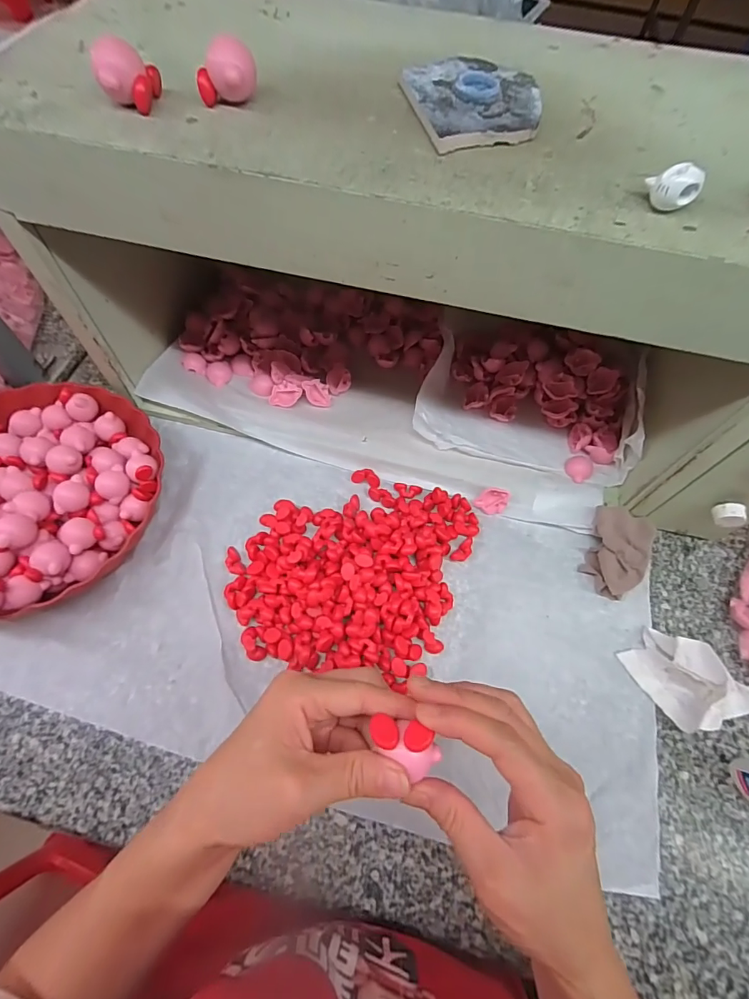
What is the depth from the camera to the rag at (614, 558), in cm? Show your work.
Opposite edges: (625, 508), (601, 595)
Physical span across the line of sight: about 9.1 cm
Span in pixels = sqrt((625 - 601)^2 + (595 - 508)^2) = 90 px
Focal length: about 440 px
Depth = focal length * physical span / span in pixels = 440 * 9.1 / 90 = 44.5 cm
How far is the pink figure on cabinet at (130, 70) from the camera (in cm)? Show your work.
Opposite edges: (92, 44), (157, 99)
Physical span across the line of sight: about 5.1 cm
Span in pixels = sqrt((157 - 92)^2 + (99 - 44)^2) = 85 px
Depth = focal length * physical span / span in pixels = 440 * 5.1 / 85 = 26.4 cm
